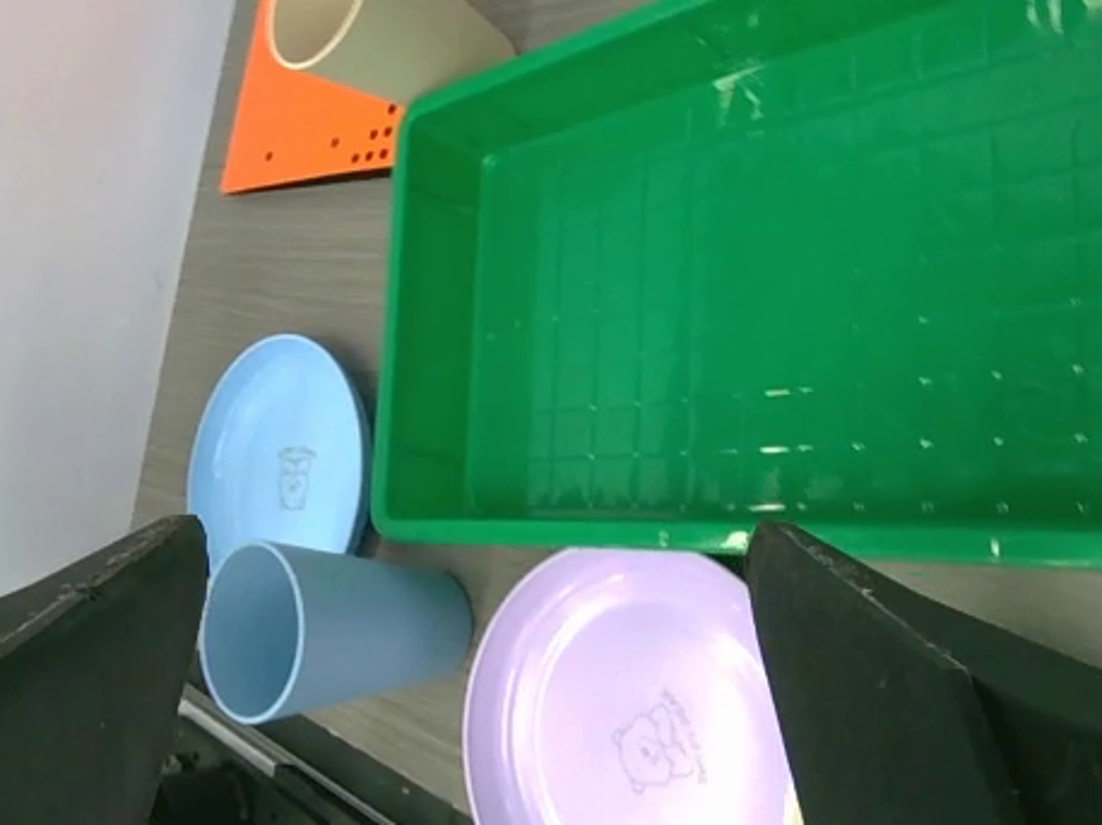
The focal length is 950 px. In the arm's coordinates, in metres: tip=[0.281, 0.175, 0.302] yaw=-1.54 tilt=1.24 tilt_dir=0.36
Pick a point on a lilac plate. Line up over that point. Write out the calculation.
Lilac plate: at (626, 778)
Where the gripper would land: (995, 599)
Offset right in the picture ≈ -0.171 m
Offset up in the picture ≈ -0.079 m
Picture right, in the arm's axes = (cos(yaw), sin(yaw)) = (cos(-1.54), sin(-1.54)) = (0.031, -1.000)
Picture up, in the arm's axes = (-sin(yaw), cos(yaw)) = (1.000, 0.031)
Move = offset right × picture right + offset up × picture up = -0.171 × (0.031, -1.000) + (-0.079) × (1.000, 0.031) = (-0.084, 0.169) m
Target = tip + move = (0.281, 0.175) + (-0.084, 0.169) = (0.197, 0.344) m
Distance to move = √((-0.084)² + 0.169²) = 0.189 m
Lined up already (within 0.02 m)? 0.189 ≥ 0.02, so no
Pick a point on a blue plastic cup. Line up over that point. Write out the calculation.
Blue plastic cup: at (306, 628)
Where the gripper would land: (995, 599)
Offset right in the picture ≈ -0.255 m
Offset up in the picture ≈ -0.011 m
Picture right, in the arm's axes = (cos(yaw), sin(yaw)) = (cos(-1.54), sin(-1.54)) = (0.031, -1.000)
Picture up, in the arm's axes = (-sin(yaw), cos(yaw)) = (1.000, 0.031)
Move = offset right × picture right + offset up × picture up = -0.255 × (0.031, -1.000) + (-0.011) × (1.000, 0.031) = (-0.019, 0.255) m
Target = tip + move = (0.281, 0.175) + (-0.019, 0.255) = (0.262, 0.430) m
Distance to move = √((-0.019)² + 0.255²) = 0.256 m
Lined up already (within 0.02 m)? 0.256 ≥ 0.02, so no
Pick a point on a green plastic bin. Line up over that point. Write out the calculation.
Green plastic bin: at (840, 244)
Where the gripper would land: (995, 599)
Offset right in the picture ≈ -0.044 m
Offset up in the picture ≈ 0.153 m
Picture right, in the arm's axes = (cos(yaw), sin(yaw)) = (cos(-1.54), sin(-1.54)) = (0.031, -1.000)
Picture up, in the arm's axes = (-sin(yaw), cos(yaw)) = (1.000, 0.031)
Move = offset right × picture right + offset up × picture up = -0.044 × (0.031, -1.000) + 0.153 × (1.000, 0.031) = (0.152, 0.049) m
Target = tip + move = (0.281, 0.175) + (0.152, 0.049) = (0.433, 0.224) m
Distance to move = √(0.152² + 0.049²) = 0.160 m
Lined up already (within 0.02 m)? 0.160 ≥ 0.02, so no
